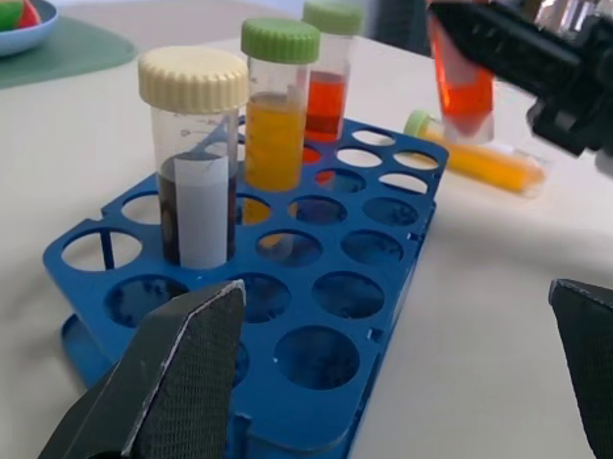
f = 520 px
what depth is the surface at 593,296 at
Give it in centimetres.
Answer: Close to 8.4 cm.
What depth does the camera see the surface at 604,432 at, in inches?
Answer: The depth is 3.1 in.
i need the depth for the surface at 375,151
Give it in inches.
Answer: The camera is 11.4 in from the surface at 375,151.
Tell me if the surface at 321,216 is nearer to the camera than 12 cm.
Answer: No
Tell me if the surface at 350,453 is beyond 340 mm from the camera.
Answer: No
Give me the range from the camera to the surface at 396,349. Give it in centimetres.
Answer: Close to 24.3 cm.
